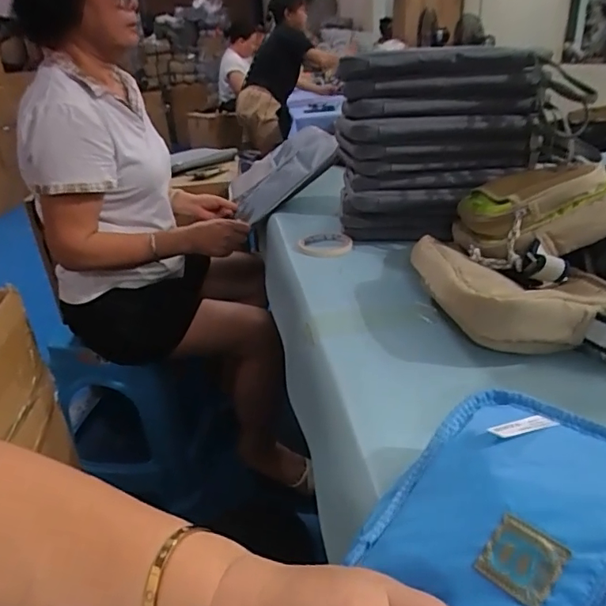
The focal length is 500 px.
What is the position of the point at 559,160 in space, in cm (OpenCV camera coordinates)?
(36.8, -20.4, 71.6)

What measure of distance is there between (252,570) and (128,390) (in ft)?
3.169

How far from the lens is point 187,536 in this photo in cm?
27.5

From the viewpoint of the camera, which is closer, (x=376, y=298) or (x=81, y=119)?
(x=376, y=298)

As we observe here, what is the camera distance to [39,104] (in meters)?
0.802

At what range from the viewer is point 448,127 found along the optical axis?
27.79 inches

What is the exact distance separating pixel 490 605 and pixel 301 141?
42.98 inches

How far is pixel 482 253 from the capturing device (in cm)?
55.6

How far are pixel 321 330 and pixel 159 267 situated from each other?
59.9cm

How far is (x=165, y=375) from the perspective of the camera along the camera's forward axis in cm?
113.0

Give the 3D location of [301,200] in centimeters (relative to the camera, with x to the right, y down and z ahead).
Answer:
(-0.3, -23.0, 112.2)

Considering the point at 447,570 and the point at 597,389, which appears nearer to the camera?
the point at 447,570

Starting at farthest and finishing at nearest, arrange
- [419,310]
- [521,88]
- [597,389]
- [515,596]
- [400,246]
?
[400,246]
[521,88]
[419,310]
[597,389]
[515,596]

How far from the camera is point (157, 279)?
1071 mm

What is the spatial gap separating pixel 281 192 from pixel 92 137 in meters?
0.372

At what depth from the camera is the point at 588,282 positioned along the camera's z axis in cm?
53.8

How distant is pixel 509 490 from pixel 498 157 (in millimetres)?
577

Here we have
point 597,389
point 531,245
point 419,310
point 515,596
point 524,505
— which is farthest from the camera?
point 419,310

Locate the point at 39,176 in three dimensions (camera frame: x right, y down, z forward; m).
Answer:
(-0.449, -0.216, 0.850)

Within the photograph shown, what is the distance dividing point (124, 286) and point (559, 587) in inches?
37.69

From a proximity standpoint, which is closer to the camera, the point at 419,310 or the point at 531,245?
the point at 531,245

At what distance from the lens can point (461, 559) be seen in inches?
10.70

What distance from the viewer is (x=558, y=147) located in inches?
27.43
